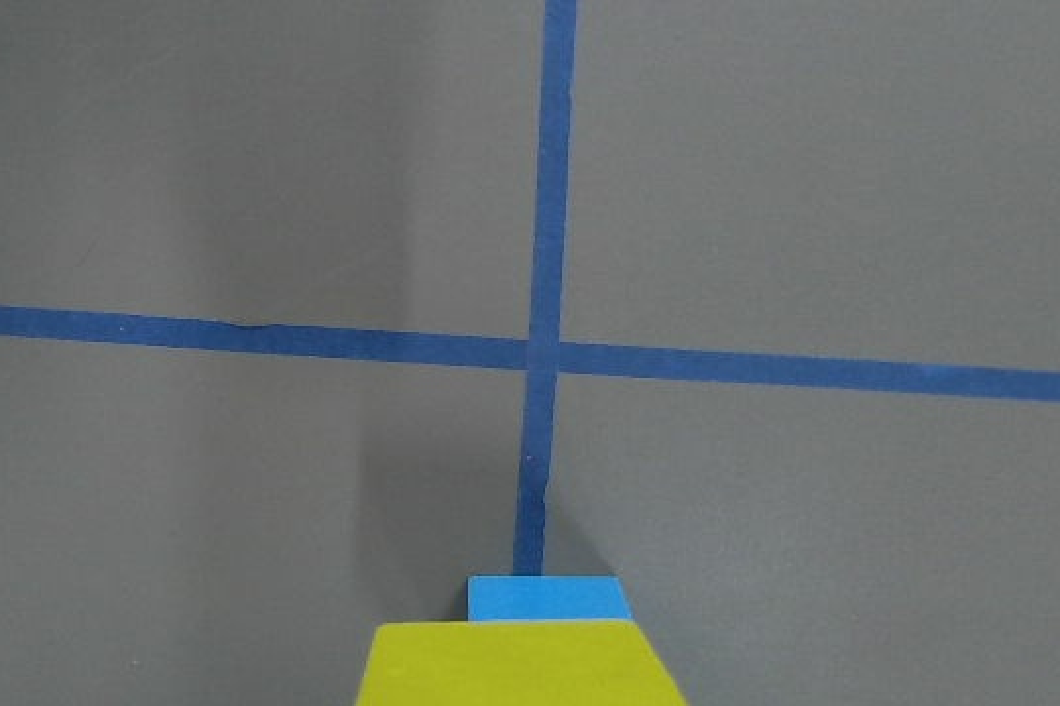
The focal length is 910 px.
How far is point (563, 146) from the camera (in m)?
0.288
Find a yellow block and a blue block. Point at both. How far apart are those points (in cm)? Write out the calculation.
Yellow block: at (518, 685), depth ≈ 15.2 cm
Blue block: at (547, 596), depth ≈ 29.0 cm
Difference across the image ≈ 4.0 cm
Depth difference = 29.0 - 15.2 = 13.8 cm
Total distance = sqrt(difference across the image^2 + depth difference^2) = sqrt(4.0^2 + 13.8^2) = 14.4 cm
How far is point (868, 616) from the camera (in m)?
0.304
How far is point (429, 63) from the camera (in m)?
0.286
